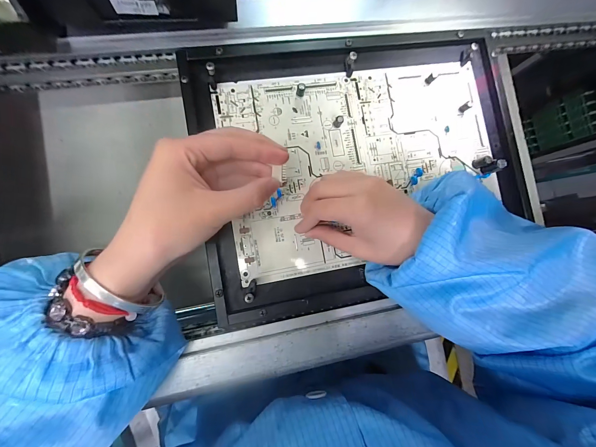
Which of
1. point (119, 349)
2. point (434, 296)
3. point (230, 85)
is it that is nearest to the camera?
point (119, 349)

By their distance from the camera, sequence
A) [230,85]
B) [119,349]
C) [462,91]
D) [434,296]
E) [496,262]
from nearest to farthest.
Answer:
[119,349] < [496,262] < [434,296] < [230,85] < [462,91]

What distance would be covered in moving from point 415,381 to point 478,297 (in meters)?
0.17

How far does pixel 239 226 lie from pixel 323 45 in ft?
0.67

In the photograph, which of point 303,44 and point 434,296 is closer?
point 434,296

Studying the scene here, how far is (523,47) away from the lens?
35.6cm

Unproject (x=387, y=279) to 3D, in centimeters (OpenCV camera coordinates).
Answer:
(7.1, 4.4, 21.4)

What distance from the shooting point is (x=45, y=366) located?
0.480 feet

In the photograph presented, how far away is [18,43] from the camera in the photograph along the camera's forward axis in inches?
7.84

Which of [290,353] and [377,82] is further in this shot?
[377,82]

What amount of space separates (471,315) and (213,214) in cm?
20.7

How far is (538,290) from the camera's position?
0.22 meters

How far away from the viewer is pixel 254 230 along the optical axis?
25.7 centimetres

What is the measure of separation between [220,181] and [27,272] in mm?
139

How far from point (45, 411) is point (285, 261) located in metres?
0.18

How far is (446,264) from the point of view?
18.8cm

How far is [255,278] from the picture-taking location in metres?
0.25

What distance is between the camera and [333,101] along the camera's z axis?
280 mm

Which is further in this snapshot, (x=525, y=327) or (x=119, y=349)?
(x=525, y=327)

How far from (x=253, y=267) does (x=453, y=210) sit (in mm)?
171

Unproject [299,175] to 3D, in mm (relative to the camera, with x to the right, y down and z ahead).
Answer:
(1, -48, 269)

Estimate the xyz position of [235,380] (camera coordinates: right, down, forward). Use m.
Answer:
(-0.054, 0.136, 0.235)

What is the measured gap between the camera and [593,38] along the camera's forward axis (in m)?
0.37
